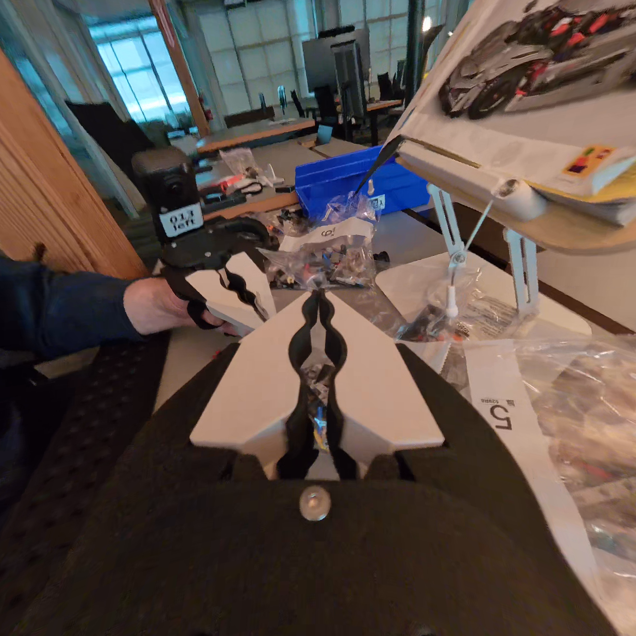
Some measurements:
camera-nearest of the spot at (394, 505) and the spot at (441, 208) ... the spot at (394, 505)
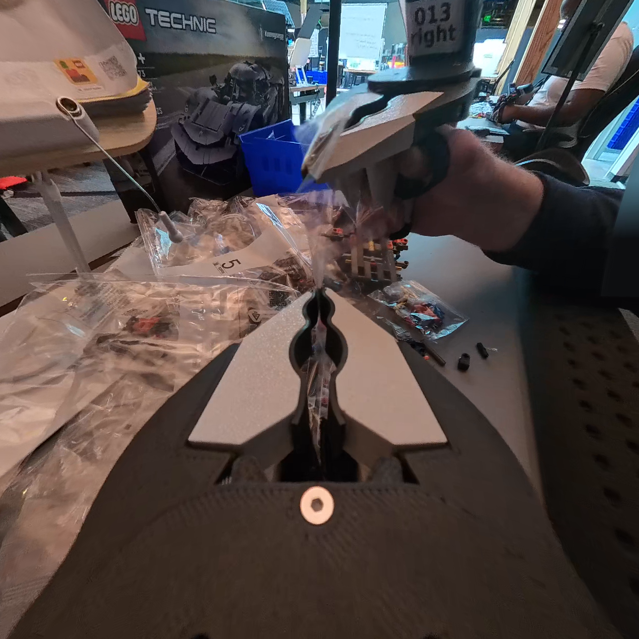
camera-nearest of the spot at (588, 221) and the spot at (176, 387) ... the spot at (176, 387)
